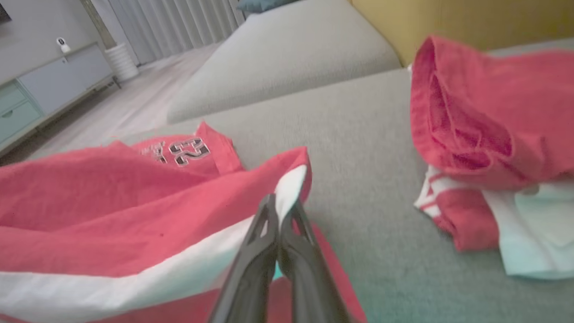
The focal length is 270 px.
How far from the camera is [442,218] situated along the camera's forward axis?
0.492ft

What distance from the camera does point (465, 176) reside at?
0.14 m

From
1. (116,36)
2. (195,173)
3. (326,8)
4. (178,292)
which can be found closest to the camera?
(178,292)

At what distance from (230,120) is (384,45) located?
410 mm

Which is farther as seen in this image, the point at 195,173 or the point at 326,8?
the point at 326,8

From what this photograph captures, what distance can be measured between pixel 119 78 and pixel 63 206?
3.59 meters

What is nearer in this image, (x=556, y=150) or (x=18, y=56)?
(x=556, y=150)

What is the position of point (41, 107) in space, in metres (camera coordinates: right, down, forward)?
(-1.935, -0.426, 2.029)

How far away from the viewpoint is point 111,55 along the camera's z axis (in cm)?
300.7

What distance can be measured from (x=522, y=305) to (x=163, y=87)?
270.6cm

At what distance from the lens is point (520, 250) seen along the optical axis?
0.12 metres

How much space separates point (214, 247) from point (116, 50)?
3724mm

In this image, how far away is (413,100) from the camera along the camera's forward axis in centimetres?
20.6

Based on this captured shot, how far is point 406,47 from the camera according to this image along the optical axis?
57.1 centimetres

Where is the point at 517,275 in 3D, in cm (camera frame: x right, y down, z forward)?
(11.1, 5.5, 12.5)

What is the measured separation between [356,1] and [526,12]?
83.0cm

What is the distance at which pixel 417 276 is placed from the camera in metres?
0.14

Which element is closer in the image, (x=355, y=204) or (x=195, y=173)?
(x=355, y=204)

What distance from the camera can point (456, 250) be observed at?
0.14 metres

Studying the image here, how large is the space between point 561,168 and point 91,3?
13.328 ft

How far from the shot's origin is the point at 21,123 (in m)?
1.86

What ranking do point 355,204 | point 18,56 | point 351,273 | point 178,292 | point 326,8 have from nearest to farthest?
point 178,292 → point 351,273 → point 355,204 → point 326,8 → point 18,56

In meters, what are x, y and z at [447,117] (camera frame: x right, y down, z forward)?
(0.106, -0.029, 0.182)
